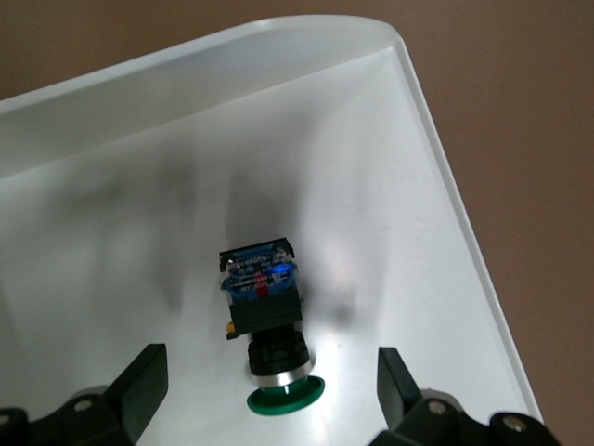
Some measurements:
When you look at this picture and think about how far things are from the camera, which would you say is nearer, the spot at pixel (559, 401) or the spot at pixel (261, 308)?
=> the spot at pixel (261, 308)
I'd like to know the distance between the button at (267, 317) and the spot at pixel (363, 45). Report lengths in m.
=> ~0.155 metres
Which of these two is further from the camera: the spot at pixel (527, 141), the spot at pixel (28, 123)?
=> the spot at pixel (527, 141)
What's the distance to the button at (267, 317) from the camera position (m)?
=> ~0.168 metres
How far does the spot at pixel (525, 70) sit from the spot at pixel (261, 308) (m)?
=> ~0.237 metres
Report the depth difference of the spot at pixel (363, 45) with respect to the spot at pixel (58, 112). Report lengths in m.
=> ~0.052 metres
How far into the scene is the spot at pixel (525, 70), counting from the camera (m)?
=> ~0.242 metres
